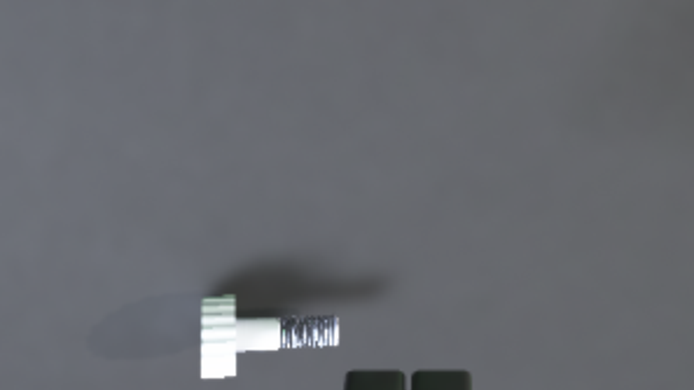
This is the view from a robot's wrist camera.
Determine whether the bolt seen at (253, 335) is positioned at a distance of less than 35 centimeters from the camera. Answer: yes
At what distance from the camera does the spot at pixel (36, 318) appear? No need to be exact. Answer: around 18 centimeters
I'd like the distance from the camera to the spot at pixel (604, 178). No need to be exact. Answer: around 18 centimeters
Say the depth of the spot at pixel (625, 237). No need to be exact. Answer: around 19 centimeters
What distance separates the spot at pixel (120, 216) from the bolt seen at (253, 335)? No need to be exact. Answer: around 4 centimeters
